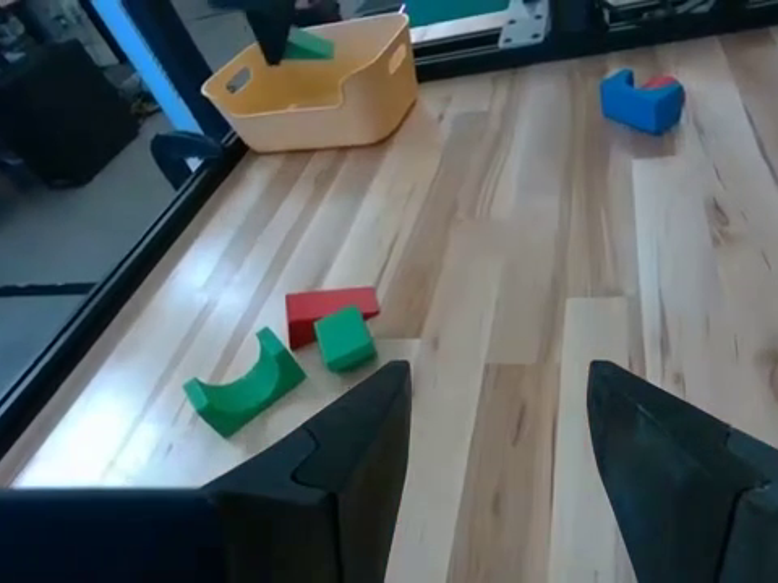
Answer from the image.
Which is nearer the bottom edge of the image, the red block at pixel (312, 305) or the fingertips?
the fingertips
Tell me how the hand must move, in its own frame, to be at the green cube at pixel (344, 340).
7.8 cm left / 7.7 cm down / 18.9 cm forward
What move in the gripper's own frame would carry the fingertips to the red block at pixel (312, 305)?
10.7 cm left / 6.9 cm down / 22.9 cm forward
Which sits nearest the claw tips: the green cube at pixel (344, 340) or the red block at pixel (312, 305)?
the green cube
